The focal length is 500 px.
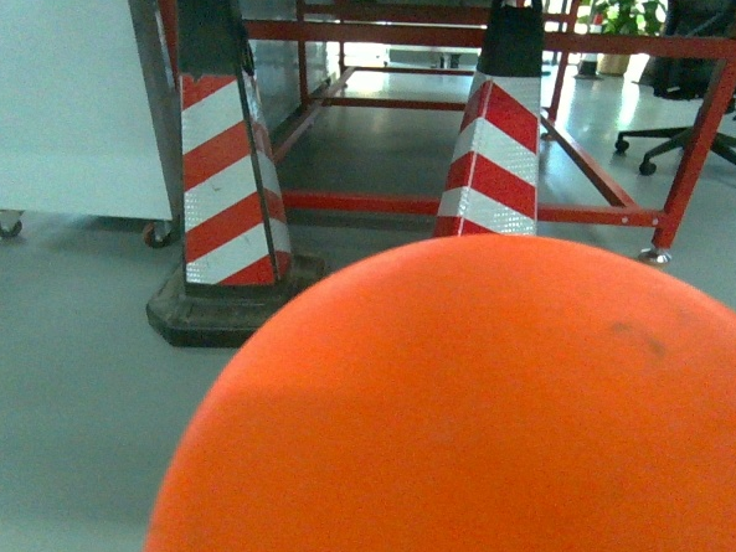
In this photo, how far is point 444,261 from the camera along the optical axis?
94 millimetres

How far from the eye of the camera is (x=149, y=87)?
3.834ft

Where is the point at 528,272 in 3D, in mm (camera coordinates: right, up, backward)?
(29, 1, -89)

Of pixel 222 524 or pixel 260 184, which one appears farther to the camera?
pixel 260 184

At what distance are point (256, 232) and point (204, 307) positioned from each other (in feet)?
0.628

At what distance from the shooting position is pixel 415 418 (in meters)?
0.071

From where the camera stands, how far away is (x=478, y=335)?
0.260 feet

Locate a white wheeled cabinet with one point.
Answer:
(53, 102)

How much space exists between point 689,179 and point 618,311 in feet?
4.627

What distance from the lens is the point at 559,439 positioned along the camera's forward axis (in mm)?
66

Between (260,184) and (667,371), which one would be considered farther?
(260,184)

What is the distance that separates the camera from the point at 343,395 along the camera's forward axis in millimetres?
76

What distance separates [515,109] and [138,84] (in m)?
0.832

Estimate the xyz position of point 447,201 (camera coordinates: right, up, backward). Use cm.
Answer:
(16.5, 15.6, -105.2)

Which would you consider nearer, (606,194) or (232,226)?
(232,226)

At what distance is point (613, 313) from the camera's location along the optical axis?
0.268 feet

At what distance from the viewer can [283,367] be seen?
0.083 metres

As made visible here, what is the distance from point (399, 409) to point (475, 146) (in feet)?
3.058
